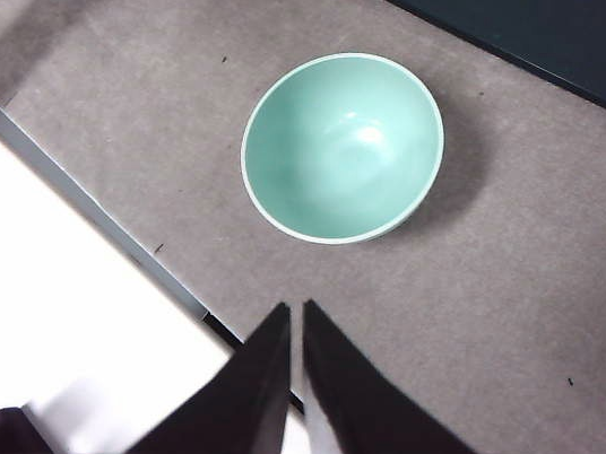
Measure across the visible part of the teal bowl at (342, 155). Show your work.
Real span ~ 12.2 cm
Edges: (242, 148), (442, 148)
Apparent span = 442 - 242 = 200 px
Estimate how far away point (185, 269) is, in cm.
36.4
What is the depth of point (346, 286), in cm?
32.8
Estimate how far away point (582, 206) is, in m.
0.300
